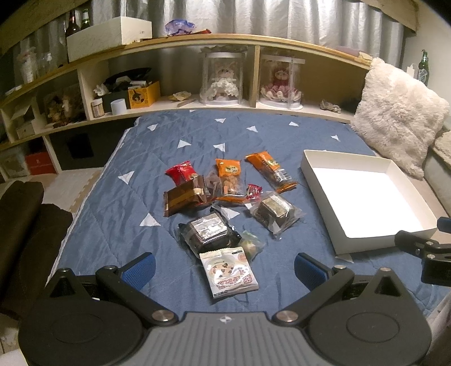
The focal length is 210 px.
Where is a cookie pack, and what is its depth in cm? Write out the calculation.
Location: (229, 272)
Opposite edges: (207, 278), (249, 264)
Apparent size = sqrt((249 - 207)^2 + (278 - 264)^2) = 44 px
Actual size: about 6.3 cm
Depth = focal length * actual size / apparent size = 210 * 6.3 / 44 = 30.1 cm
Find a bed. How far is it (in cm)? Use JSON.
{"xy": [113, 220], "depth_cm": 35.0}
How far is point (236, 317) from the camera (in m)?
0.061
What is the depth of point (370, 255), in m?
0.318
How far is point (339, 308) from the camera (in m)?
0.058
